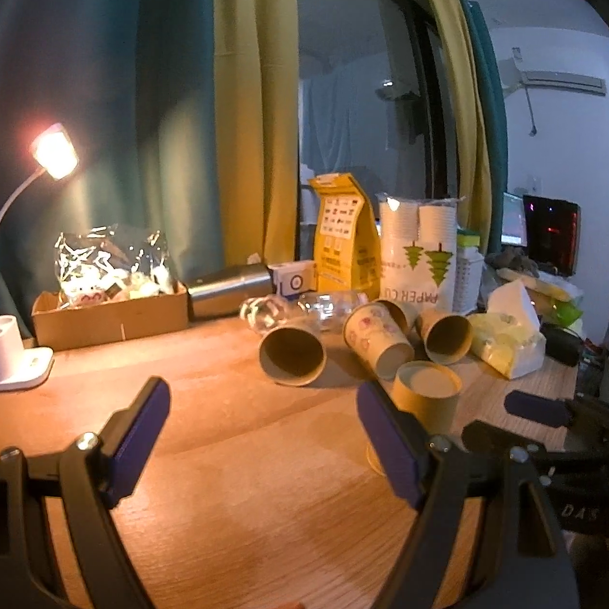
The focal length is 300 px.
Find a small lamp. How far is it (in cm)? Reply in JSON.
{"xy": [11, 368], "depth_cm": 28.3}
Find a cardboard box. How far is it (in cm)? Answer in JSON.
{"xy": [113, 322], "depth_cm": 42.1}
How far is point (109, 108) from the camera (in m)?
0.40
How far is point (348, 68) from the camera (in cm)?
116.2
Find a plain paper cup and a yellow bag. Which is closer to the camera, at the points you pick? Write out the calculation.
Plain paper cup: at (291, 355), depth ≈ 36.9 cm
Yellow bag: at (347, 250), depth ≈ 52.8 cm
Comparison: 36.9 < 52.8
Closer: plain paper cup
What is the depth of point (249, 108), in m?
0.45
